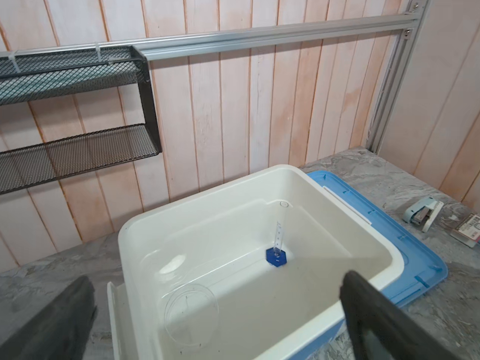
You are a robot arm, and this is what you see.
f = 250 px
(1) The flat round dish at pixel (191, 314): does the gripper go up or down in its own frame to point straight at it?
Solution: Down.
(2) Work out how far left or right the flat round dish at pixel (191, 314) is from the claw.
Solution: 3.9 cm to the left.
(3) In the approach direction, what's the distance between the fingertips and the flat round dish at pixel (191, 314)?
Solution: 19.9 cm.
